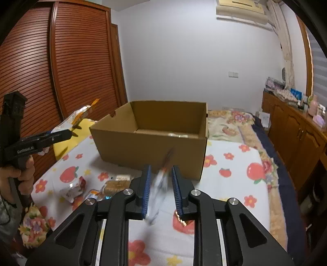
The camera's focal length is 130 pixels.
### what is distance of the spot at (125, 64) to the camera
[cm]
205.7 cm.

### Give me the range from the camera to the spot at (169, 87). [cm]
207.4 cm.

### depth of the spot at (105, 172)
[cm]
33.0 cm.

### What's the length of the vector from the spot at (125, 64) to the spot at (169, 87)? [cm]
96.2 cm.

